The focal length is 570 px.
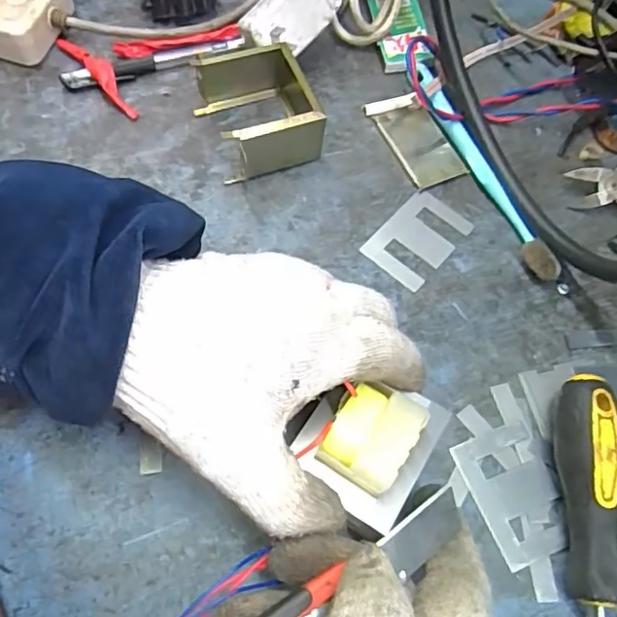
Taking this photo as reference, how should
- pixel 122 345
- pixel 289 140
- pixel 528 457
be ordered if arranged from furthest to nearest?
pixel 289 140 > pixel 528 457 > pixel 122 345

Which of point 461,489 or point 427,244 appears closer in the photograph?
point 461,489

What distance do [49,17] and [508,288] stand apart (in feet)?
1.170

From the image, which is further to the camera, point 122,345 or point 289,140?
point 289,140

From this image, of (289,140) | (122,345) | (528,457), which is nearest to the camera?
(122,345)

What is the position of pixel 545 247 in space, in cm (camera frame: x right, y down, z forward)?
(14.2, -3.7, 34.3)

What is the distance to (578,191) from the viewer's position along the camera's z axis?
38.3 centimetres

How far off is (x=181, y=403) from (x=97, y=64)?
0.275 m

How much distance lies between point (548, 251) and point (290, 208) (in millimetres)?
160

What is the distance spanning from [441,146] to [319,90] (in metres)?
0.096

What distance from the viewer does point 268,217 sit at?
0.360m

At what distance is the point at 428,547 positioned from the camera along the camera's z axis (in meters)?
0.242

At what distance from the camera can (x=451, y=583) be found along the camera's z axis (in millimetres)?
223

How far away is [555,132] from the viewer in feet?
1.318

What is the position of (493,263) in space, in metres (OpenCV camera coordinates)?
(0.116, -0.028, 0.357)

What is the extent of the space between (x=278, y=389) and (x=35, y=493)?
149 millimetres

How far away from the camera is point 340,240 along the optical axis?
356 millimetres

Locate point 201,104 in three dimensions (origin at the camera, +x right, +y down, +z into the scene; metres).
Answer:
(-0.073, -0.140, 0.390)

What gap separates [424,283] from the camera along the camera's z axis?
34.7cm

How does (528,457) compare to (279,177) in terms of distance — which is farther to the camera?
(279,177)

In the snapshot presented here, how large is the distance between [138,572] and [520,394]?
0.222 meters

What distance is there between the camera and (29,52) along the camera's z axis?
15.21 inches

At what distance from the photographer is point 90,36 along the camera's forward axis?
1.326ft
